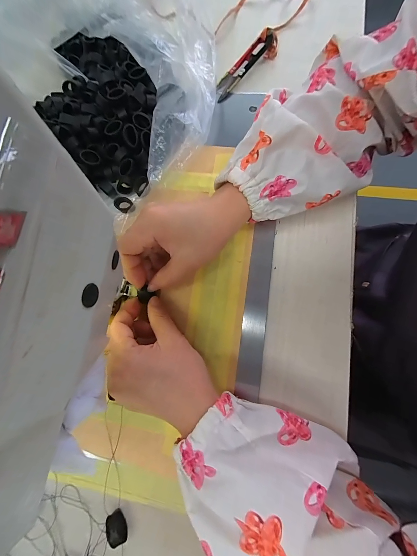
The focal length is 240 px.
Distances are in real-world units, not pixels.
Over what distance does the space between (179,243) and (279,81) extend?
0.844 ft

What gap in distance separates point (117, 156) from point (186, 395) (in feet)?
0.811

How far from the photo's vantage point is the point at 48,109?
28.4 cm

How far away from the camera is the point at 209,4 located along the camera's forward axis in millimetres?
389

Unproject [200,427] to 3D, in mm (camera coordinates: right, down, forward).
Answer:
(-6, 102, 162)

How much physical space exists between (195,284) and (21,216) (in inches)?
7.12

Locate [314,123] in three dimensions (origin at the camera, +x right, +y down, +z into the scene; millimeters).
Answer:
(89, -130, 200)

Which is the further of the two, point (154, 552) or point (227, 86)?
point (227, 86)

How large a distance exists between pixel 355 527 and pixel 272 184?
239 mm

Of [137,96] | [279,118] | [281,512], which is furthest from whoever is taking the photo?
[137,96]

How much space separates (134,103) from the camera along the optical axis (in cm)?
25.9

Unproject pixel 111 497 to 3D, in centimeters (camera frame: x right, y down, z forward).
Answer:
(-8.4, 19.0, 20.7)

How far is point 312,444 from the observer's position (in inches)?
6.71

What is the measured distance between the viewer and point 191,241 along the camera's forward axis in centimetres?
19.9

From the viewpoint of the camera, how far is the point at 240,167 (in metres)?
0.203

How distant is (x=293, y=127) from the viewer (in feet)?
0.598

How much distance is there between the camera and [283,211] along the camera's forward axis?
0.217 metres

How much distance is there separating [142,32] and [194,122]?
0.384 ft

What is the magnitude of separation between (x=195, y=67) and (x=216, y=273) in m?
0.228

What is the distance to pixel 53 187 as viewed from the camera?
0.077m

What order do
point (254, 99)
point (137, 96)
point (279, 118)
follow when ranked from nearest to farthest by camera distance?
point (279, 118)
point (137, 96)
point (254, 99)

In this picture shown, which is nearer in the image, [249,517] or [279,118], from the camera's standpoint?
[249,517]
